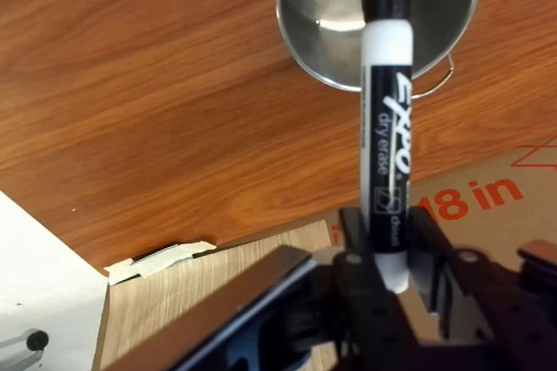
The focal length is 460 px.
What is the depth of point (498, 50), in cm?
32.8
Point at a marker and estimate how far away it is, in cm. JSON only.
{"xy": [386, 51], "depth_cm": 14.1}
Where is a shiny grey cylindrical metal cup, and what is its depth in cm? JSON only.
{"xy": [319, 13], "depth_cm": 27.0}
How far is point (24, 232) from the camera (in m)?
1.429
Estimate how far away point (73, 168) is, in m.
0.352
